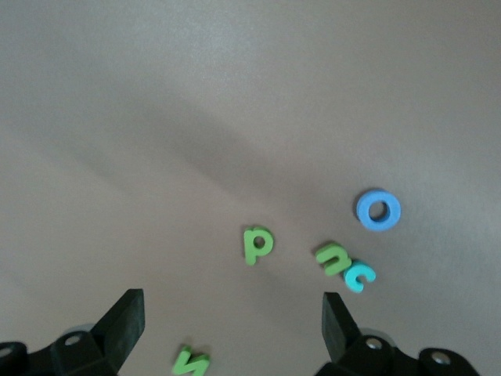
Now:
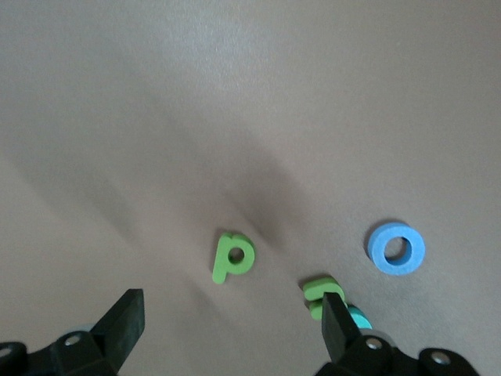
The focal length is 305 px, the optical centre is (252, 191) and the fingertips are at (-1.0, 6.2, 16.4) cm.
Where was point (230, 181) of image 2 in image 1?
[242, 182]
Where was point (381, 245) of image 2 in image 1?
[365, 210]
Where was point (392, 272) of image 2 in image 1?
[378, 228]
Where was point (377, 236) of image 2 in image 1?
[360, 204]
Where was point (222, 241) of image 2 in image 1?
[246, 234]
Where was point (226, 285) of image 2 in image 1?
[257, 265]
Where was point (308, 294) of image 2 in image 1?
[319, 258]
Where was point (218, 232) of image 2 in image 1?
[242, 228]
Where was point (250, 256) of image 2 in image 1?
[269, 240]
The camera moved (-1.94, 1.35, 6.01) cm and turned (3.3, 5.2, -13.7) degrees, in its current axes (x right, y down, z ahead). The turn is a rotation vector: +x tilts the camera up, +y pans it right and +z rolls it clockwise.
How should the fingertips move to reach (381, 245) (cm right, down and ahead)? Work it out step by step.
Match in image 1: (365, 210)
Lens distortion: small
Corrected for the turn = (365, 210) rotated by (-3.3, -5.2, 13.7) degrees = (326, 249)
Disparity in x = 326 - 381 = -55 px
Pixels from centre = 326 - 252 = 74 px
Depth = (focal length × move right - pixels from centre × move ahead) / disparity = (305 × (-1.94) - 74 × 6.01) / (-55) = (-591.7 - 444.74) / (-55) = -1036.44 / (-55) = 18.8 cm
Right of the camera = (x - centre x) × depth / focal length = (381 - 252) × 18.8 / 305 = 8.0 cm
Down from the camera = (y - centre y) × depth / focal length = (245 - 191) × 18.8 / 305 = 3.3 cm
Offset = (right, down, depth) - fingertips = (8.0, 3.3, 18.8) - (-1.0, 6.2, 16.4) = (9.0, -2.9, 2.4) cm
Is that point where the fingertips would close? no
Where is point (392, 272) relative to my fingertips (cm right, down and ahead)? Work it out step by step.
Match in image 1: (378, 228)
Lens distortion: small
Corrected for the turn = (378, 228) rotated by (-3.3, -5.2, 13.7) degrees = (334, 269)
Disparity in x = 334 - 392 = -58 px
Pixels from centre = 334 - 252 = 82 px
Depth = (focal length × move right - pixels from centre × move ahead) / disparity = (305 × (-1.94) - 82 × 6.01) / (-58) = (-591.7 - 492.82) / (-58) = -1084.52 / (-58) = 18.7 cm
Right of the camera = (x - centre x) × depth / focal length = (392 - 252) × 18.7 / 305 = 8.6 cm
Down from the camera = (y - centre y) × depth / focal length = (272 - 191) × 18.7 / 305 = 5.0 cm
Offset = (right, down, depth) - fingertips = (8.6, 5.0, 18.7) - (-1.0, 6.2, 16.4) = (9.6, -1.2, 2.3) cm
Is that point where the fingertips would close? no
